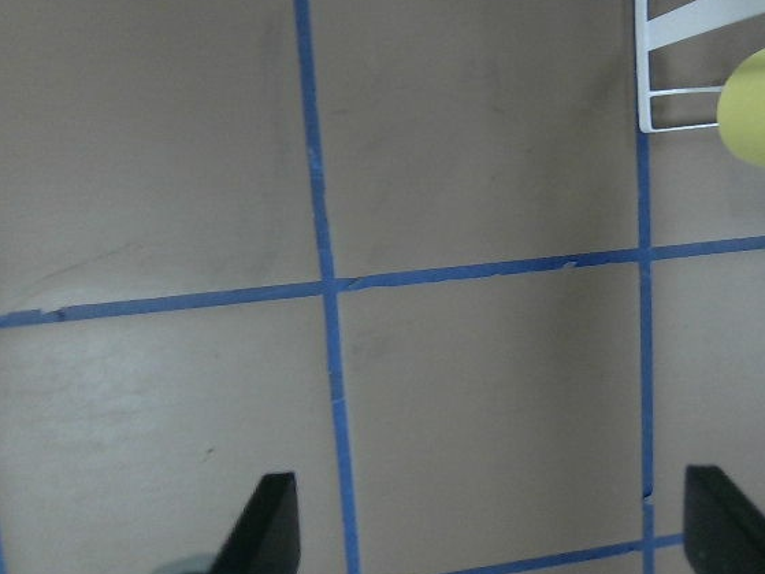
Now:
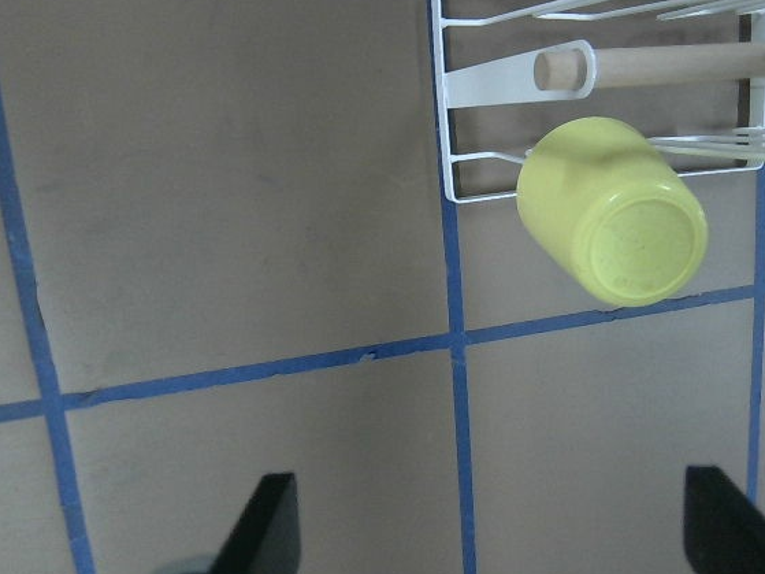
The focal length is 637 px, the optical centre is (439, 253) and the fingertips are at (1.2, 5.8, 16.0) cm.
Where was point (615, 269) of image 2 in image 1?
out of view
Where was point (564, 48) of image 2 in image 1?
out of view
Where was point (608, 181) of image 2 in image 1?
out of view
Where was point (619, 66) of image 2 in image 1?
out of view
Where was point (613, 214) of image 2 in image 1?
out of view
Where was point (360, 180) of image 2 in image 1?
[570, 113]
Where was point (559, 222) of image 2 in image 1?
out of view
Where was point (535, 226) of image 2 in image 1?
[741, 129]
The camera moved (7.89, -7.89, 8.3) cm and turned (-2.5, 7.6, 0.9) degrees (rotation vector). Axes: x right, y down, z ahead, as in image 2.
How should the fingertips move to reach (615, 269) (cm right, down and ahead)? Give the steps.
In image 1: out of view, so can't triangulate
Depth ~ 26.2 cm
Right of the camera = (x - centre x) * depth / focal length = (615 - 439) * 26.2 / 637 = 7.2 cm
Down from the camera = (y - centre y) * depth / focal length = (269 - 253) * 26.2 / 637 = 0.7 cm
From the fingertips = (right, down, depth) - fingertips = (7.2, 0.7, 26.2) - (1.2, 5.8, 16.0) = (6.0, -5.1, 10.2) cm
If I closed now, would that point be between the fingertips? no
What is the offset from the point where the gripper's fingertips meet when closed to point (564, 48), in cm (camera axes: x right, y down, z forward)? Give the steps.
In image 1: out of view, so can't triangulate
Depth ~ 22.4 cm
Right of the camera = (x - centre x) * depth / focal length = (564 - 439) * 22.4 / 637 = 4.4 cm
Down from the camera = (y - centre y) * depth / focal length = (48 - 253) * 22.4 / 637 = -7.2 cm
From the fingertips = (right, down, depth) - fingertips = (4.4, -7.2, 22.4) - (1.2, 5.8, 16.0) = (3.2, -13.0, 6.4) cm
If I closed now, would that point be between the fingertips? no
